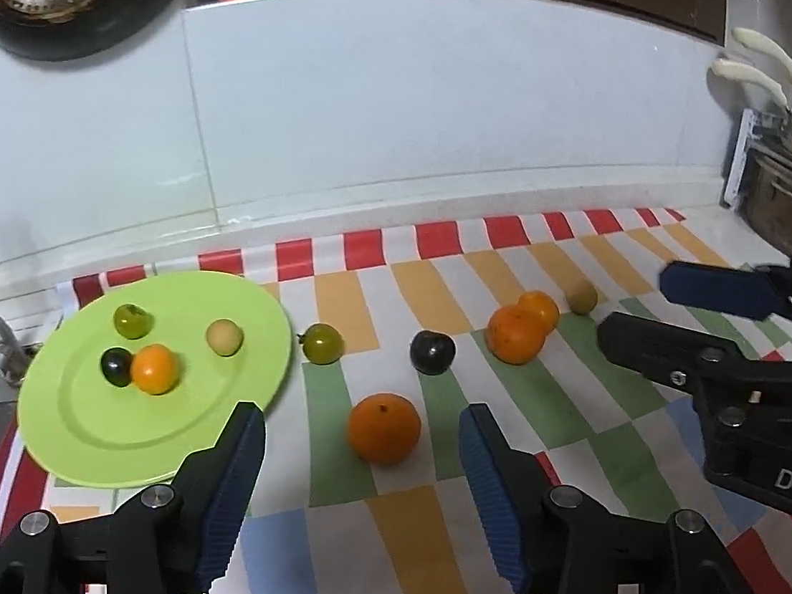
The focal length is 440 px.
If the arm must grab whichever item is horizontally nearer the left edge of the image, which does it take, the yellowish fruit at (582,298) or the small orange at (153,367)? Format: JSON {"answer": "the small orange"}
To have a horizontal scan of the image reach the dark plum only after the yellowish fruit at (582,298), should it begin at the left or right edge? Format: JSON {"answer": "right"}
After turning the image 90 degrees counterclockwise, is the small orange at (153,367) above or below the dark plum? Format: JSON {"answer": "below"}
